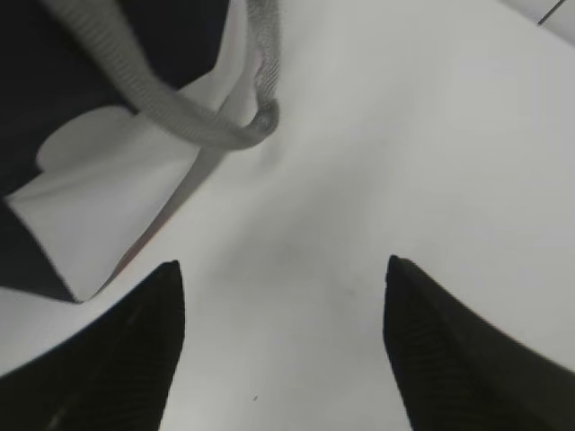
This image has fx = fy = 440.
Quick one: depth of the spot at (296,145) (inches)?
About 12.4 inches.
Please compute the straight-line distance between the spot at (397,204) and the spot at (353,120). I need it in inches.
About 2.8 inches, straight-line.
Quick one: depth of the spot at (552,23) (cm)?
Roughly 41.2 centimeters.
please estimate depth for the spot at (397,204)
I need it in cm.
31.3 centimeters.
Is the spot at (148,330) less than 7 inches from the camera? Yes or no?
yes
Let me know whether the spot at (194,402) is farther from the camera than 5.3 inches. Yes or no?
yes
